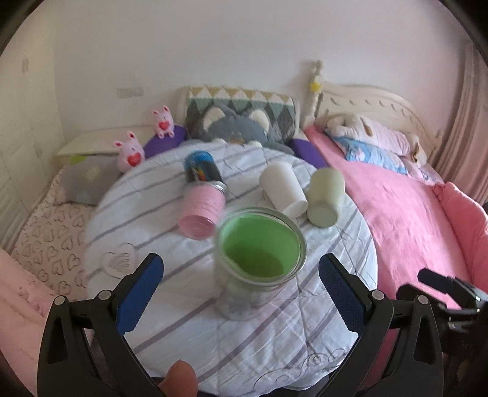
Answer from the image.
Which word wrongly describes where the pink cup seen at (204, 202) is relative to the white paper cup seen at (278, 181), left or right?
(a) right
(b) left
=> a
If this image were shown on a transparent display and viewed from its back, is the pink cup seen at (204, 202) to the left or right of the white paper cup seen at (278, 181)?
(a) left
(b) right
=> b
